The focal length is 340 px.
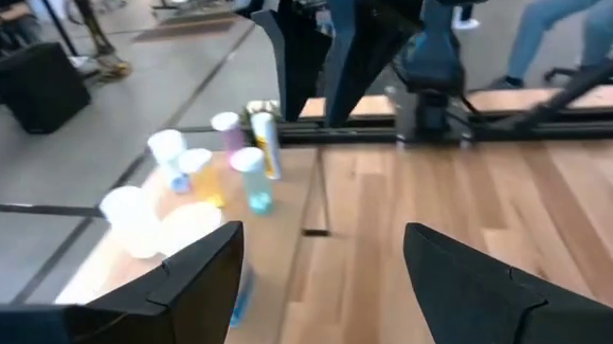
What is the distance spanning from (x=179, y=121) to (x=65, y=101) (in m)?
1.171

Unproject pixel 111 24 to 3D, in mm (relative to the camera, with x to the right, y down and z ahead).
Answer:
(-2898, -2189, 5042)

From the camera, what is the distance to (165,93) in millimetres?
3158

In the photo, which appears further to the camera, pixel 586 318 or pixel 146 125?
pixel 146 125

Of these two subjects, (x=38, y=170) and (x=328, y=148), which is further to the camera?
(x=38, y=170)

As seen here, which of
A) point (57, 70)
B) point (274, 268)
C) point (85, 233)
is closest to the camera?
point (274, 268)

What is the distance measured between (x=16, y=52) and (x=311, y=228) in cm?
341.0

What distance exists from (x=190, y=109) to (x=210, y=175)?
2687 mm

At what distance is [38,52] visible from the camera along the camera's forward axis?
2715mm

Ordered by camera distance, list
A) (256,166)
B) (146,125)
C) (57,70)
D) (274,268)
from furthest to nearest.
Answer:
1. (57,70)
2. (146,125)
3. (256,166)
4. (274,268)

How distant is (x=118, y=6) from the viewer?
5270mm

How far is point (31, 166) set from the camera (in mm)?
2428

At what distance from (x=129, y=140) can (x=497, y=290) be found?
284.4cm

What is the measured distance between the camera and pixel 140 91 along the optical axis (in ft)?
10.744

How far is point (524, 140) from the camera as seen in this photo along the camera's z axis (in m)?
0.592

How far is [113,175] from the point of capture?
2.202 m

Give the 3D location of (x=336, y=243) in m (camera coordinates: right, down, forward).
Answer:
(0.041, 0.100, 0.476)

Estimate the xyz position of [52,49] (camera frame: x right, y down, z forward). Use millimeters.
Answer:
(-2129, -1029, 2822)

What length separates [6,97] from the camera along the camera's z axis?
266.3cm

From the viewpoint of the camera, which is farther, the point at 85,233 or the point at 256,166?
the point at 85,233

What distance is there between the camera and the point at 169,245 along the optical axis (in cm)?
19.9

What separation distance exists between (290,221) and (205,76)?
3293 mm

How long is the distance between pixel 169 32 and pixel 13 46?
211.5cm
